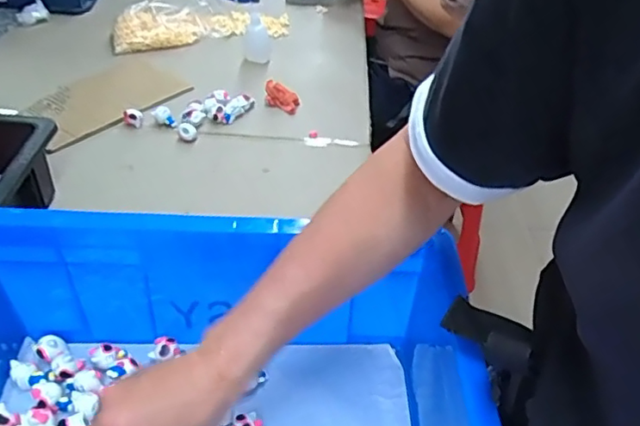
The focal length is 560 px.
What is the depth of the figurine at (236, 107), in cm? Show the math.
Endpoints: (216, 122), (251, 96)
Physical size ≈ 6.7 cm
Size in pixels = √((251 − 216)² + (122 − 96)²) = 44 px
Depth = focal length × physical size / size in pixels = 560 × 6.7 / 44 = 85.3 cm
